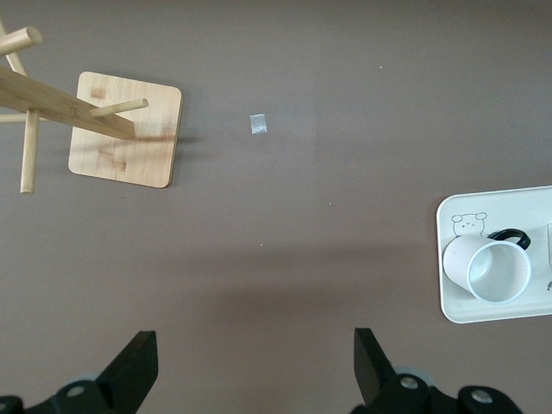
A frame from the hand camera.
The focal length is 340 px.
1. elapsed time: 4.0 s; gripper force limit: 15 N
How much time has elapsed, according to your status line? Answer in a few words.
4.0 s
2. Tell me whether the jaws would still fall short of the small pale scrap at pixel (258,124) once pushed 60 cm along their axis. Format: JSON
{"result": false}
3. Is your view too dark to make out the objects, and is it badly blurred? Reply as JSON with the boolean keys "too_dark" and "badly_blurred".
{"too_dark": false, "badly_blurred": false}
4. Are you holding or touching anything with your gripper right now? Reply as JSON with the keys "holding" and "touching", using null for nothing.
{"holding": null, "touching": null}
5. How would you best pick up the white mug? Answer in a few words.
Grip its black handle or rim gently
